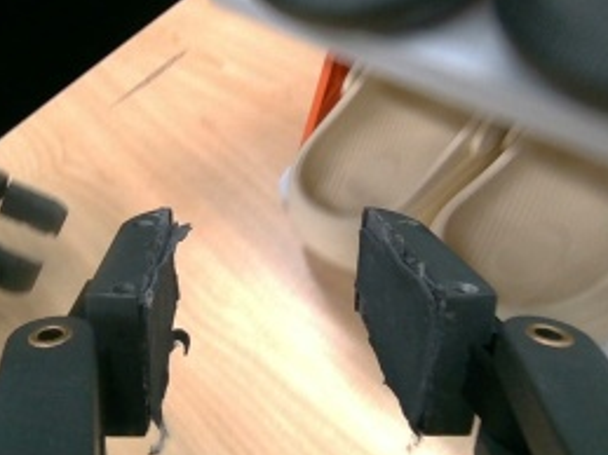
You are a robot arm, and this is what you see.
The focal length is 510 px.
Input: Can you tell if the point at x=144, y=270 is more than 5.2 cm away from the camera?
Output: yes
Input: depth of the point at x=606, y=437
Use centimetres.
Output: about 5.8 cm
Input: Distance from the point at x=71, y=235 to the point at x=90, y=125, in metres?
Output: about 0.121 m
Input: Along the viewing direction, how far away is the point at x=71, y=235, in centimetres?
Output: about 37.1 cm
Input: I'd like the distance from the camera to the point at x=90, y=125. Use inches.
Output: about 17.3 in
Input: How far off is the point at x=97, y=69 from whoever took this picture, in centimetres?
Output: about 48.3 cm
